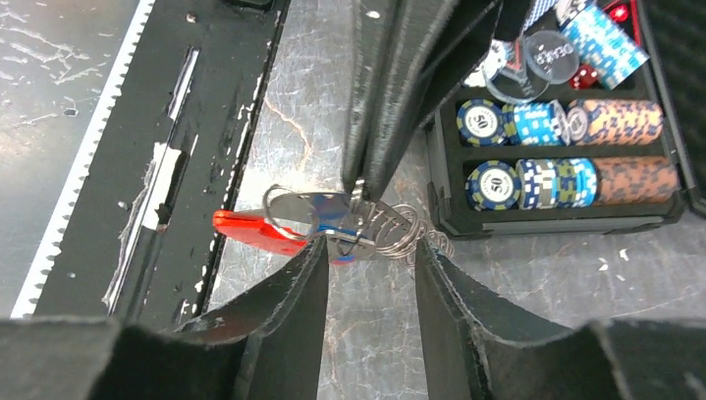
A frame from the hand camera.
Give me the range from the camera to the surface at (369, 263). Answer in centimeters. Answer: Its depth is about 35.5cm.
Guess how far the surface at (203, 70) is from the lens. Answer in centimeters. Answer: 38.8cm or so.
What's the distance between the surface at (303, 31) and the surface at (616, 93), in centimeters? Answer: Roughly 29.0cm in a straight line.
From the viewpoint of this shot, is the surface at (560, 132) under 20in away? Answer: yes
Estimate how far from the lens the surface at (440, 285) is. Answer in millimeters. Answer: 98mm.
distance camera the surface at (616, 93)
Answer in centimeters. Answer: About 35.4cm from the camera.
